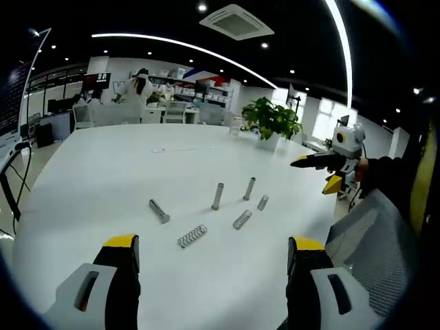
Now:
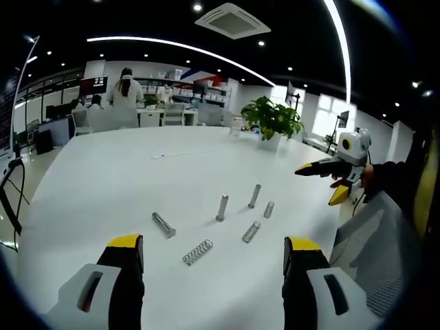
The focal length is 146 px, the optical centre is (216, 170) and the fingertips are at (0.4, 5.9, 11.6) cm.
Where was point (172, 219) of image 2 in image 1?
[167, 205]
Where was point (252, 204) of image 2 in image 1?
[247, 197]
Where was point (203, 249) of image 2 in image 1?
[198, 234]
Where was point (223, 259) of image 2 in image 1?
[216, 244]
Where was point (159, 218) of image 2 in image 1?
[155, 205]
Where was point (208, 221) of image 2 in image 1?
[203, 209]
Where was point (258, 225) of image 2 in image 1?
[250, 214]
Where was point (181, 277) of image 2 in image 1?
[174, 259]
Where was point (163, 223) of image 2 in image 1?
[159, 209]
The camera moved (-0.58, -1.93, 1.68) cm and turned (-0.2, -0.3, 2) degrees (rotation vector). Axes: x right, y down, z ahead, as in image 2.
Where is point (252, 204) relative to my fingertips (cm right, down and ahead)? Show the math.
In image 1: (247, 197)
Lens distortion: small
Corrected for the turn = (247, 197) rotated by (0.2, 0.3, -2) degrees = (249, 195)
Parallax in y = 195 − 204 = -9 px, too small to triangulate
Estimated depth ≈ 31.9 cm
Right of the camera ≈ 8.2 cm
Down from the camera ≈ 7.6 cm
Offset = (right, down, depth) − fingertips = (8.2, 7.6, 31.9) − (0.4, 5.9, 11.6) = (7.8, 1.7, 20.3) cm
Between the fingers? no
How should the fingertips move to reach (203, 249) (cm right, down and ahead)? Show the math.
In image 1: (198, 234)
Lens distortion: too large to triangulate
Estimated depth ≈ 20.4 cm
Right of the camera ≈ -2.0 cm
Down from the camera ≈ 12.4 cm
Offset = (right, down, depth) − fingertips = (-2.0, 12.4, 20.4) − (0.4, 5.9, 11.6) = (-2.4, 6.5, 8.8) cm
Between the fingers? no
